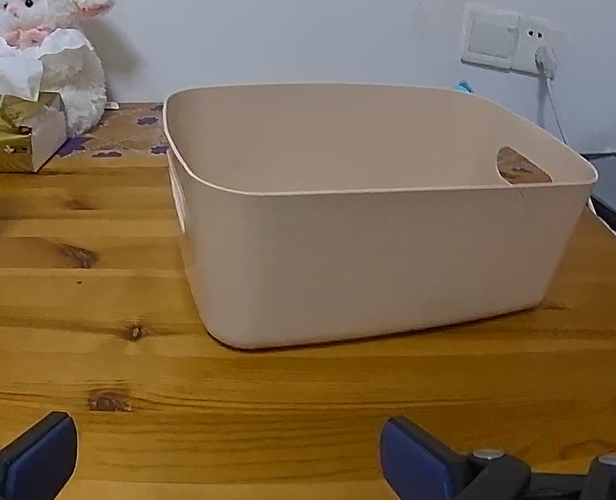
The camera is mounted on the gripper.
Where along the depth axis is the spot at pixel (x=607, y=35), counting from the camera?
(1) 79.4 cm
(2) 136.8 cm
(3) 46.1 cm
(1)
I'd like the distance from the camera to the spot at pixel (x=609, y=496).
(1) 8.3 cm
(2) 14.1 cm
(1)
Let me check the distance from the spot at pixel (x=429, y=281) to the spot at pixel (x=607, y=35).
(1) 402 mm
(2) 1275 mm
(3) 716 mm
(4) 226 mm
(3)
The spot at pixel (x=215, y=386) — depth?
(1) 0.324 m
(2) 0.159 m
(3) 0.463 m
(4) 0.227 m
(1)
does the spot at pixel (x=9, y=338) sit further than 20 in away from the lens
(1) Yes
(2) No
(2)
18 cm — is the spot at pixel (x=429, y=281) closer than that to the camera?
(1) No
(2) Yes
(1)
